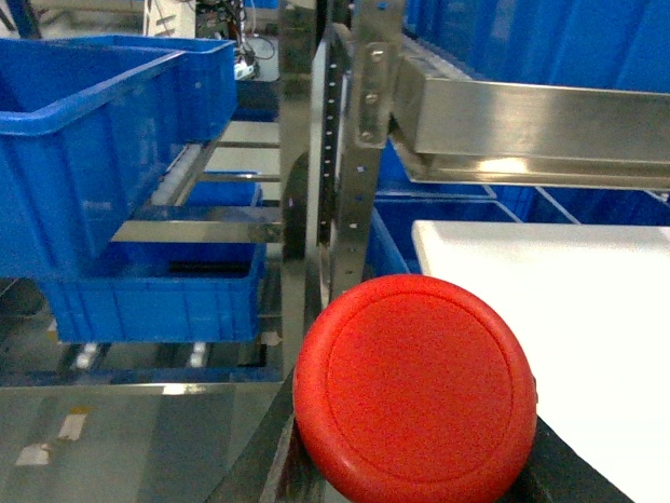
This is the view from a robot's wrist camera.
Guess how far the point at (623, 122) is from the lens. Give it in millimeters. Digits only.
414
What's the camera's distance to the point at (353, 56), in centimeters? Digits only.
51.0
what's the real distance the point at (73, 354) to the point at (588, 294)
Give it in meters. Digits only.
1.258
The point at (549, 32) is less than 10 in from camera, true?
no
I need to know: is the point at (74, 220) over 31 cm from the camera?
yes
